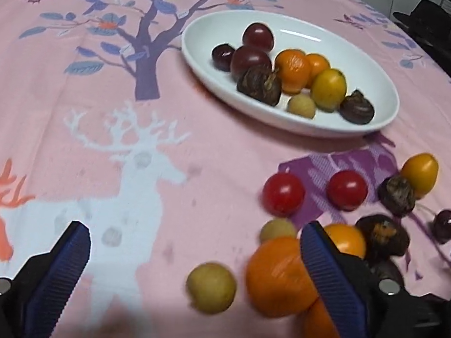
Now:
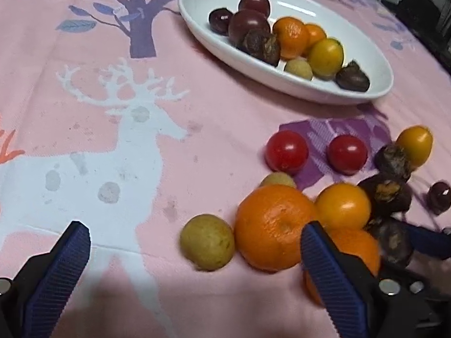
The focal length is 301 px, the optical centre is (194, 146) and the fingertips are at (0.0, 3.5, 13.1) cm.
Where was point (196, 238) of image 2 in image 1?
[194, 281]
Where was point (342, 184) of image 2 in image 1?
[339, 224]
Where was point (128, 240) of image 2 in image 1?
[129, 281]
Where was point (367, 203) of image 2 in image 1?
[362, 243]
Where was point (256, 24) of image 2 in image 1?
[257, 60]
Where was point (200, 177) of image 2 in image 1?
[198, 221]
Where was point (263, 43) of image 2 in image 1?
[262, 81]
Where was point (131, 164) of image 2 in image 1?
[133, 209]
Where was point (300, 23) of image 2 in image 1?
[302, 55]
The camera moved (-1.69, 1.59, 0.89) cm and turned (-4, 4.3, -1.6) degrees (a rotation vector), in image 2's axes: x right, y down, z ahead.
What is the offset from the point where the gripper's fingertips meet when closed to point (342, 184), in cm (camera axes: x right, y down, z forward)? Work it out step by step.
Match in image 1: (339, 224)
Lens distortion: noticeable, but triangulation still works here
With the camera's turn undone = (339, 224) rotated by (4, -4.3, 1.6) degrees = (308, 203)
Parallax in x = 308 - 342 = -34 px
Pixels from centre = 308 - 194 = 114 px
Depth = (focal length · move right - pixels from centre · move ahead) / parallax = (301 · (-1.69) - 114 · 0.89) / (-34) = (-508.69 - 101.46) / (-34) = -610.15 / (-34) = 17.9 cm
Right of the camera ≈ 9.7 cm
Down from the camera ≈ 2.5 cm
From the fingertips = (right, down, depth) - fingertips = (9.7, 2.5, 17.9) - (0.0, 3.5, 13.1) = (9.7, -1.0, 4.8) cm
Between the fingers? no
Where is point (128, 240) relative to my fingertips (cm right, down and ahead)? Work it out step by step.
Match in image 1: (129, 281)
Lens distortion: too large to triangulate
Depth ≈ 15.3 cm
Right of the camera ≈ -3.5 cm
Down from the camera ≈ 5.0 cm
From the fingertips = (right, down, depth) - fingertips = (-3.5, 5.0, 15.3) - (0.0, 3.5, 13.1) = (-3.5, 1.5, 2.2) cm
Between the fingers? no
